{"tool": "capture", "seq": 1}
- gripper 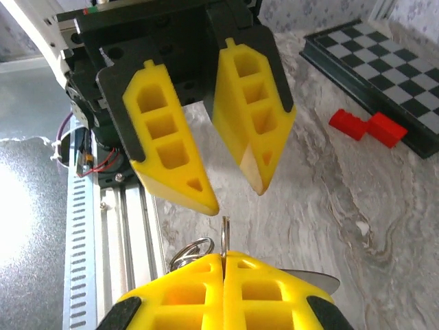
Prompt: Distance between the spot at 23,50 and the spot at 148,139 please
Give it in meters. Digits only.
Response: 0.703

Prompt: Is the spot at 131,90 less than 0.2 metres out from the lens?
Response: Yes.

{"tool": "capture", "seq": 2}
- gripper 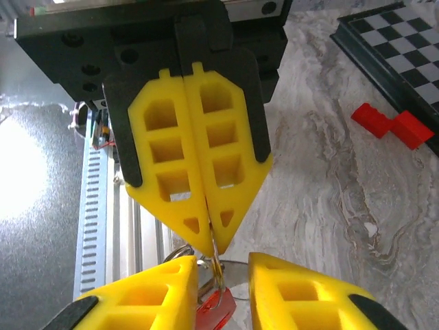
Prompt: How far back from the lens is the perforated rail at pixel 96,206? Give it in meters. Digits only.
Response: 0.398

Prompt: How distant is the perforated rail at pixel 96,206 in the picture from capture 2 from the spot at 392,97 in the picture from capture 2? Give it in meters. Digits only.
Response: 0.555

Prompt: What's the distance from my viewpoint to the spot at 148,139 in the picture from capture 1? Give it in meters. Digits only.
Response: 0.104

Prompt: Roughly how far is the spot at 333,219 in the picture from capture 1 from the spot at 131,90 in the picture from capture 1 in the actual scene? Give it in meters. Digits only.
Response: 0.378

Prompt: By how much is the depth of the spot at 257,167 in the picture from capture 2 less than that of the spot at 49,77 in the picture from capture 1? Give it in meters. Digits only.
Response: 0.478

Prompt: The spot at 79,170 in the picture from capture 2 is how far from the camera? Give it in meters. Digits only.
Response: 0.425

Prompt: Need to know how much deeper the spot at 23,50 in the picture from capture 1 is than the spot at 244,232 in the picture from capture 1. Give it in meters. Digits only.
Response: 0.217

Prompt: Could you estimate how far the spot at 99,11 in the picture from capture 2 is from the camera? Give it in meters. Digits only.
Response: 0.094

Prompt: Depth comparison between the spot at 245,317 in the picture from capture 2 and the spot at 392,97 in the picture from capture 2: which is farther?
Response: spot at 392,97 in the picture from capture 2

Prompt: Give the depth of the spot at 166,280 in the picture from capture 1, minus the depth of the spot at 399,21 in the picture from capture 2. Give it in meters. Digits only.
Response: -0.494

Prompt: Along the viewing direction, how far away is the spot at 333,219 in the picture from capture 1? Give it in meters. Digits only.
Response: 0.403

